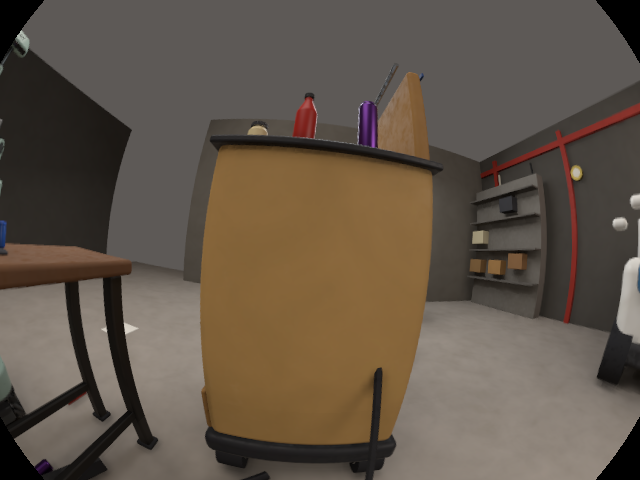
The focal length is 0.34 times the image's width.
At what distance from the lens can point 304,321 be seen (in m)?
0.53

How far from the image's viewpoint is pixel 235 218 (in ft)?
1.73

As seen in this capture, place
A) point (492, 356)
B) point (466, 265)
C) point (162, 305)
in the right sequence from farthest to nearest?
point (466, 265), point (162, 305), point (492, 356)

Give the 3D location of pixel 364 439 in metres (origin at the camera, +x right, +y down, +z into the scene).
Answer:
(0.152, 0.679, 0.521)

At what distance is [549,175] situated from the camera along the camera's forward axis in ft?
7.84

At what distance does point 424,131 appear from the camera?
66.6 cm

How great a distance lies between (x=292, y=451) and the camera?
490 mm

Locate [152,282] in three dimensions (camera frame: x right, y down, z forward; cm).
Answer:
(-305.4, 77.5, 315.6)

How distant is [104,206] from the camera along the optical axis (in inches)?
138.71

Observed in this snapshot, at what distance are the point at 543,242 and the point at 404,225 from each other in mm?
4121

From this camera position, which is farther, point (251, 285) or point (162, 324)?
point (162, 324)

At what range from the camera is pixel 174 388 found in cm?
87.7

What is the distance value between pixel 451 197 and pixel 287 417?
206.25 inches

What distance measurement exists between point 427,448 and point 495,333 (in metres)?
2.31

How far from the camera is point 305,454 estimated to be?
1.598 ft

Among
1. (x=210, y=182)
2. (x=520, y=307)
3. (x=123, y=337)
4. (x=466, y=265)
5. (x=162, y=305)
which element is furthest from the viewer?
(x=466, y=265)

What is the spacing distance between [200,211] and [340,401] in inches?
172.91

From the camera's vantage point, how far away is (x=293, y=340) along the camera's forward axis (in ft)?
1.72

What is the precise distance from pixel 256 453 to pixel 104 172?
20.389 feet

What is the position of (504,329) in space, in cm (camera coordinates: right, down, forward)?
(258.7, 125.5, 213.9)

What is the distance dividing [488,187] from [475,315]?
3.28 m

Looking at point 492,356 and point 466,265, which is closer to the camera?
point 492,356

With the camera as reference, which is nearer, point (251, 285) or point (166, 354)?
point (251, 285)
